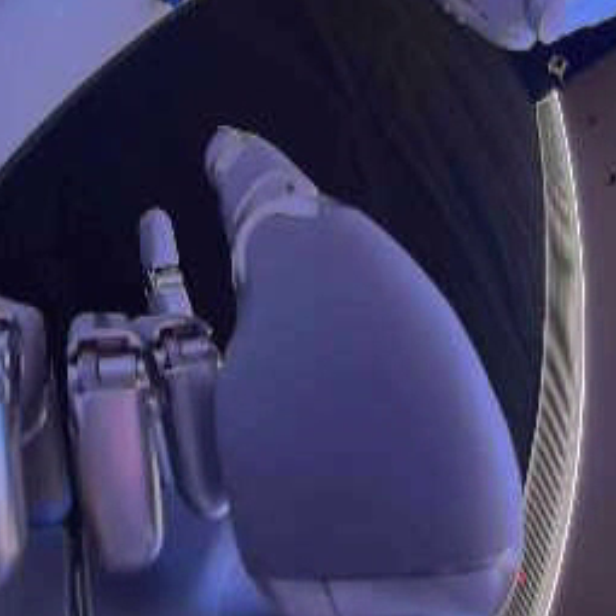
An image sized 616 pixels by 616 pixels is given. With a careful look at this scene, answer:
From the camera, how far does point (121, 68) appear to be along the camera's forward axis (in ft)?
0.744

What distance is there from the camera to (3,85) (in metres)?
0.113

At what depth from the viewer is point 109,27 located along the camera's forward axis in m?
0.176

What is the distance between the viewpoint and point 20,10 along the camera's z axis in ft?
0.303

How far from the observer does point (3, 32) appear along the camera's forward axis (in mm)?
90

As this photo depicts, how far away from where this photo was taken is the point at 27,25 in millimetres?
103

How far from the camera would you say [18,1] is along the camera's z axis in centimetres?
8.7
